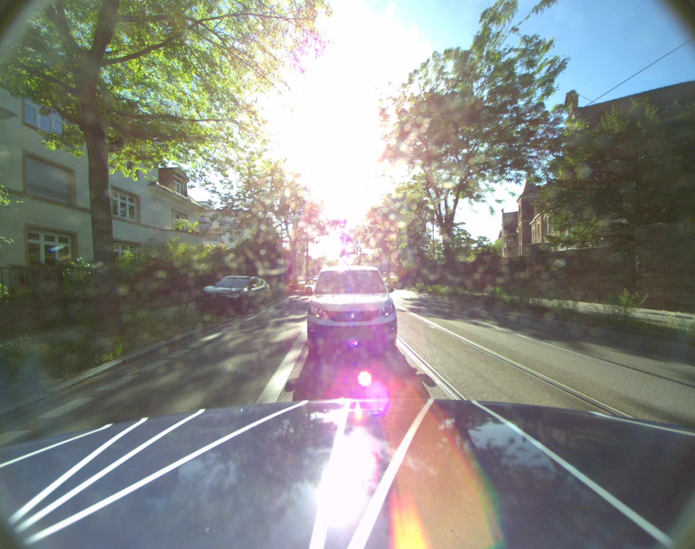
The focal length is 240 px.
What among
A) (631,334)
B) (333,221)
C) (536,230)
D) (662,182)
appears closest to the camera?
(631,334)

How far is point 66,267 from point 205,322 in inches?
390

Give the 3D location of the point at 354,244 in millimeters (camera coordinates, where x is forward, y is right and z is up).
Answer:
(76971, 1657, 10312)

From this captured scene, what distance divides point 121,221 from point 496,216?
79.6 feet

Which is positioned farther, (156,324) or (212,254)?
(212,254)

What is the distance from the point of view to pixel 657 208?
12.9 metres

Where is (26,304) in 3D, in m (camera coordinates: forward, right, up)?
(6.46, -8.54, -0.71)

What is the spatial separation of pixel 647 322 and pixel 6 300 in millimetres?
17462

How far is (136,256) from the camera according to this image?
34.4 feet

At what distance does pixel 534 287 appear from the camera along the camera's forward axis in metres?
12.8

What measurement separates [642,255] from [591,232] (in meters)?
11.3

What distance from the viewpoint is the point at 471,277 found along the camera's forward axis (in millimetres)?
19037

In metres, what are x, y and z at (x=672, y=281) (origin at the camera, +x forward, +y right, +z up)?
(7.56, 10.02, -0.12)

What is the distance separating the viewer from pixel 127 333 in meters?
5.75

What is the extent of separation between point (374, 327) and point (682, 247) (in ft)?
33.3

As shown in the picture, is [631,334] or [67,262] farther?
[67,262]

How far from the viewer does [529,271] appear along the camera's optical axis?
515 inches

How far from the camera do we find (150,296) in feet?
35.1

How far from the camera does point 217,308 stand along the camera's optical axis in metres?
9.50

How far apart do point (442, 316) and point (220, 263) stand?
875 inches

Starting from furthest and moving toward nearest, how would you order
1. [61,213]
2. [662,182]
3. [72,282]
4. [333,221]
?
1. [333,221]
2. [61,213]
3. [662,182]
4. [72,282]

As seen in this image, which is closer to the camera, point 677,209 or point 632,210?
point 677,209

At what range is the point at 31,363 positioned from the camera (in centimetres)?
430
